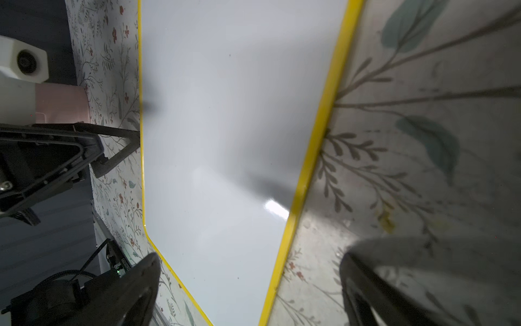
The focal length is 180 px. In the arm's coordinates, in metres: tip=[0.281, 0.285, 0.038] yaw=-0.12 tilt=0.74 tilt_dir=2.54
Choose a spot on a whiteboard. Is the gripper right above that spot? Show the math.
Whiteboard: pixel (236, 59)
Where the gripper would land: (282, 238)
Error right in the image ≈ -0.035 m
Error up in the image ≈ 0.107 m
Image right, in the arm's axes = (cos(yaw), sin(yaw)) = (cos(-0.12), sin(-0.12)) = (0.993, -0.120)
Image up, in the arm's axes = (-sin(yaw), cos(yaw)) = (0.120, 0.993)
Move = error right · image right + error up · image up = -0.035 · (0.993, -0.120) + 0.107 · (0.120, 0.993) = (-0.022, 0.110) m
Goal = tip + move = (0.281, 0.285) + (-0.022, 0.110) = (0.259, 0.395) m
Distance to move = √((-0.022)² + 0.110²) = 0.112 m
Lined up (within 0.02 m)? 0.112 ≥ 0.02, so no
